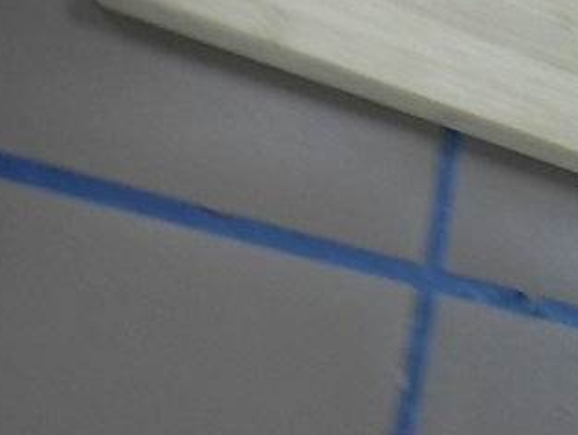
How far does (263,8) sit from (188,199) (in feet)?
0.258

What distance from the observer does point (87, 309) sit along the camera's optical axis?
29.5 cm

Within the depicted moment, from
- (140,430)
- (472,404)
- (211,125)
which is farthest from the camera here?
(472,404)

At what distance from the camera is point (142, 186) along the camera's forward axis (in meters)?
0.312

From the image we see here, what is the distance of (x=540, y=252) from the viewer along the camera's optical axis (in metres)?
0.390

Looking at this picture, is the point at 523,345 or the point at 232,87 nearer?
the point at 232,87

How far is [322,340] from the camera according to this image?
1.098 ft

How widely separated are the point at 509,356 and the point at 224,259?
0.135m

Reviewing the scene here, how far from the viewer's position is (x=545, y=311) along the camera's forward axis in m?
0.386

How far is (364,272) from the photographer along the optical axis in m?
0.348

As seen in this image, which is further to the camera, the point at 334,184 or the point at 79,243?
the point at 334,184

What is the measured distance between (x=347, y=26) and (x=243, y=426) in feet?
0.528

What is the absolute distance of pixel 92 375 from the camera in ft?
0.958

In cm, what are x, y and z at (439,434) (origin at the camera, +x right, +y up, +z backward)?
(6.0, -8.8, -35.1)

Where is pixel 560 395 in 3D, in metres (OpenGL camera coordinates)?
(0.117, -0.077, -0.382)

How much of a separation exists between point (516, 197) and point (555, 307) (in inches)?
2.01

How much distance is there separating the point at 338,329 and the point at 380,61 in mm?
108

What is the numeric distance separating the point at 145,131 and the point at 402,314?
128 millimetres

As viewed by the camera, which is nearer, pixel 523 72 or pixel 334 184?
pixel 334 184

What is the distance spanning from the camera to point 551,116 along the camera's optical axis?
0.384m

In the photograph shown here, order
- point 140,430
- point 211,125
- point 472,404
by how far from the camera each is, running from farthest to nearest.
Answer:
1. point 472,404
2. point 211,125
3. point 140,430

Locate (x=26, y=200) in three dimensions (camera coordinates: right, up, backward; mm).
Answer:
(-92, 6, -291)

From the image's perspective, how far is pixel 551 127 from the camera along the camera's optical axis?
0.383 m
